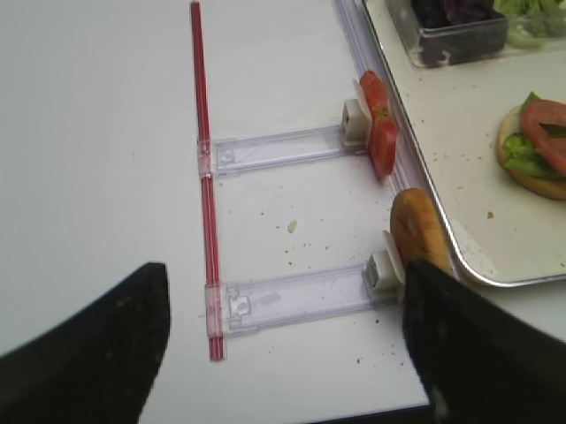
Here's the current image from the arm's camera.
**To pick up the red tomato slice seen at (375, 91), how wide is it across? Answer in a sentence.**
A grasp on the red tomato slice seen at (375, 91) requires a jaw opening of about 1.8 centimeters.

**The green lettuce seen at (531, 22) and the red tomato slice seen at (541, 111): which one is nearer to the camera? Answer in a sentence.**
Between the green lettuce seen at (531, 22) and the red tomato slice seen at (541, 111), the one closer to the camera is the red tomato slice.

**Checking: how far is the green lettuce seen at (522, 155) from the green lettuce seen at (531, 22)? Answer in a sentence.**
The distance separating the green lettuce seen at (522, 155) and the green lettuce seen at (531, 22) is roughly 16.0 centimeters.

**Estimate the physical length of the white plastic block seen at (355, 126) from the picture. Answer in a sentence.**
The real-world length of the white plastic block seen at (355, 126) comes to approximately 4.2 centimeters.

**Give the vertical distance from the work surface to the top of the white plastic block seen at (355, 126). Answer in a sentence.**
The top of the white plastic block seen at (355, 126) is 4.5 centimeters above the work surface.

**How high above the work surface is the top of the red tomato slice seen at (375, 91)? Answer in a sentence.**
Measured up from the work surface, the highest point of the red tomato slice seen at (375, 91) is at 5.8 centimeters.

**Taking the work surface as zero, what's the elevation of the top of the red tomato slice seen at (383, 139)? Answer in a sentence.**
The top of the red tomato slice seen at (383, 139) is 5.4 centimeters above the work surface.

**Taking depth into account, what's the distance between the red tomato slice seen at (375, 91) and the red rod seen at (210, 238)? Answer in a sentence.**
The segment joining the red tomato slice seen at (375, 91) and the red rod seen at (210, 238) has a length of 18.2 centimeters.

